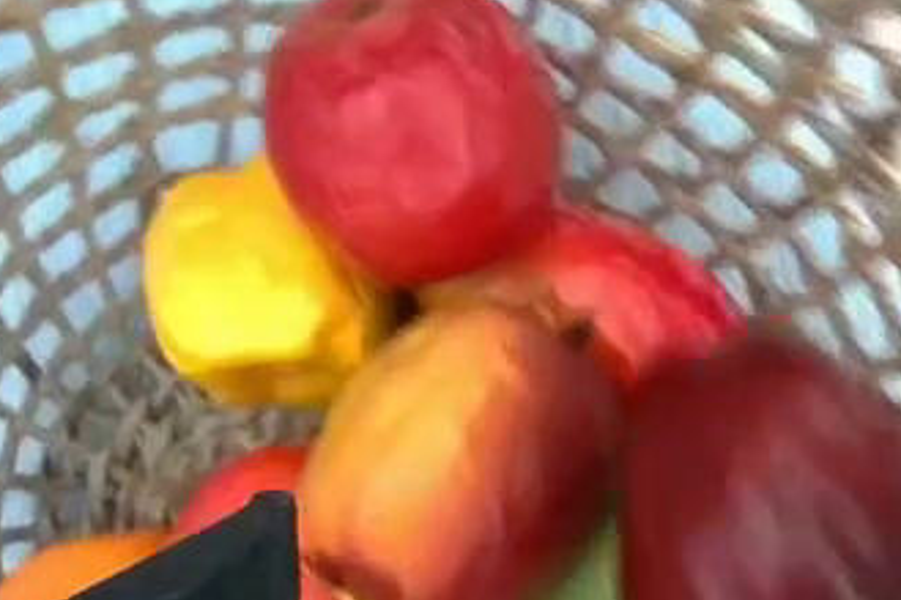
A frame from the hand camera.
After releasing the dark red apple seen at (773, 535), which way in the camera image should the wrist move to get to the yellow fruit seen at (236, 289), right or left?
Left
Would a camera move just long enough to touch the dark red apple seen at (773, 535) be too short to touch the yellow fruit seen at (236, 289)?
Yes
Suppose the yellow fruit seen at (236, 289) is dragged straight away from the dark red apple seen at (773, 535). Which way does it move in the camera's view, left or right?
Left
If this photo were converted to a disparity image with closer points shown lighter, which would be lighter, the yellow fruit seen at (236, 289) or the dark red apple seen at (773, 535)?
The dark red apple
